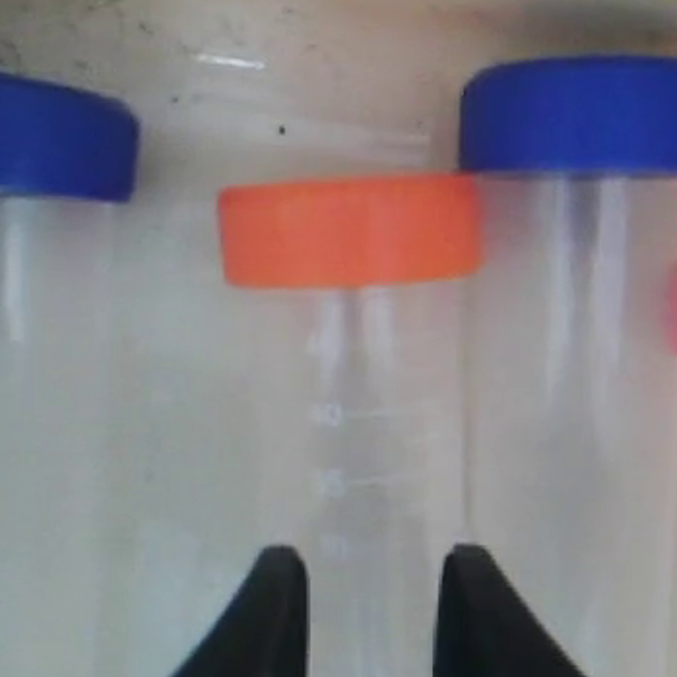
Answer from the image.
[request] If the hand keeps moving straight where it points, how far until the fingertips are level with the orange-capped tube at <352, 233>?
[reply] 1.3 cm
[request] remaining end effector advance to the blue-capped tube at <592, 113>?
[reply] 1.2 cm
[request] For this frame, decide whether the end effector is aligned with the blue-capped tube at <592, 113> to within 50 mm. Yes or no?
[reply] no
